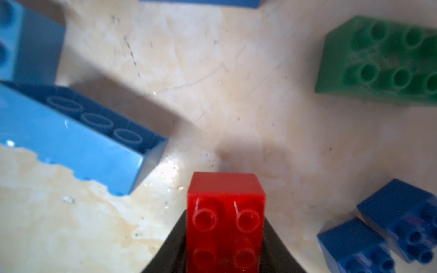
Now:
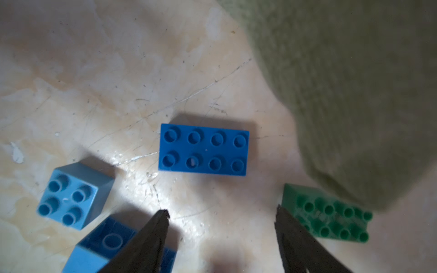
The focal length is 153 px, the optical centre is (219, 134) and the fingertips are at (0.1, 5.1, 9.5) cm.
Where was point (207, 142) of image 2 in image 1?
out of view
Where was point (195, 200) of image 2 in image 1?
[189, 61]
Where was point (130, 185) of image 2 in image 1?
[90, 37]
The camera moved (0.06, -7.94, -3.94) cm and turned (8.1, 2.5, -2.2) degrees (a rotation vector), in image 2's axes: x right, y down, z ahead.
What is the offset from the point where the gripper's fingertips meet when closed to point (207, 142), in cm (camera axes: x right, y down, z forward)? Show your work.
Match in image 1: out of view, so can't triangulate
Depth ≈ 11.2 cm
Right of the camera = (x − centre x) × depth / focal length = (207 − 219) × 11.2 / 153 = -0.9 cm
Down from the camera = (y − centre y) × depth / focal length = (142 − 134) × 11.2 / 153 = 0.6 cm
Offset = (right, down, depth) − fingertips = (-0.9, 0.6, 11.2) − (0.1, 5.1, 9.5) = (-1.0, -4.5, 1.7) cm
Between the fingers? no
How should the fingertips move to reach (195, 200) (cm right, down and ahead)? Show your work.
Match in image 1: (189, 61)
Lens distortion: small
With the camera's turn undone = (189, 61) rotated by (-8.1, -2.5, 2.2) degrees = (186, 84)
Disparity in y = 84 − 200 = -116 px
Pixels from centre = 84 − 134 = -50 px
Depth = (focal length × move down − pixels from centre × move ahead) / disparity = (153 × (-7.94) − (-50) × (-3.94)) / (-116) = (-1214.82 − 197) / (-116) = -1411.82 / (-116) = 12.2 cm
Right of the camera ≈ -1.9 cm
Down from the camera ≈ 4.9 cm
Offset = (right, down, depth) − fingertips = (-1.9, 4.9, 12.2) − (0.1, 5.1, 9.5) = (-2.0, -0.2, 2.7) cm
Between the fingers? no
